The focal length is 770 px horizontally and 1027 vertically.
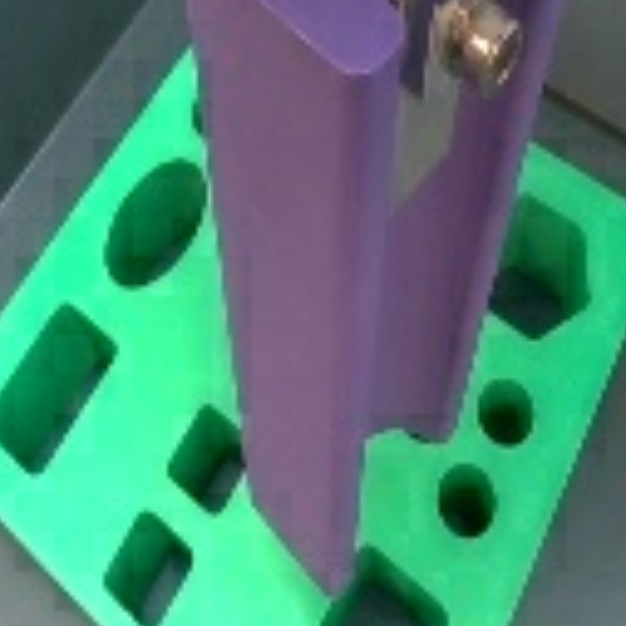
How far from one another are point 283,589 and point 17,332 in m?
0.145

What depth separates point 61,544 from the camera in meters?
0.300

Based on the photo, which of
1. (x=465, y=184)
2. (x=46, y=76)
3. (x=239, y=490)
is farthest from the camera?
(x=46, y=76)

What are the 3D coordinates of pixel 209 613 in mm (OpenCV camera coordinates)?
(-38, 82, 286)

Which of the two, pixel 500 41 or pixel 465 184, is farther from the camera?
pixel 465 184

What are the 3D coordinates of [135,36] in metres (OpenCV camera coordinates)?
(-0.106, -0.124, 0.454)

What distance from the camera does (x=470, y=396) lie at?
0.306 meters

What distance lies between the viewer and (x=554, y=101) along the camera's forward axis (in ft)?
1.345

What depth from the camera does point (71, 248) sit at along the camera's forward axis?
34.7 cm

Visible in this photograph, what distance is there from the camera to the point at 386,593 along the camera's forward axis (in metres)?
0.325

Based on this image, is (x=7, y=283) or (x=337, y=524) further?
(x=7, y=283)

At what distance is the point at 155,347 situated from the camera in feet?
1.069

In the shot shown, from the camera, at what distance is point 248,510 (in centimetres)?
29.8

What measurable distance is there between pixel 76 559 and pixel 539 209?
221 mm

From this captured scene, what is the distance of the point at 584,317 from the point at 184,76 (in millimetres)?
205

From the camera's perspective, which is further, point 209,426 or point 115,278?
point 115,278

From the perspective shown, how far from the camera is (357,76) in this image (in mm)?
105

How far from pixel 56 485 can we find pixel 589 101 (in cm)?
29.5

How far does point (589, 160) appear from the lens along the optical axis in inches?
15.67

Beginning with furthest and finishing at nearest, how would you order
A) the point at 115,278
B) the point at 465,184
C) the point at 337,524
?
the point at 115,278 → the point at 337,524 → the point at 465,184

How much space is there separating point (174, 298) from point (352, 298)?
0.668 feet

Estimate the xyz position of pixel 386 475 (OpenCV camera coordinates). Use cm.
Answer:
(2.8, 4.7, 29.8)

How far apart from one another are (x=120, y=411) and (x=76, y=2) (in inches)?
7.91
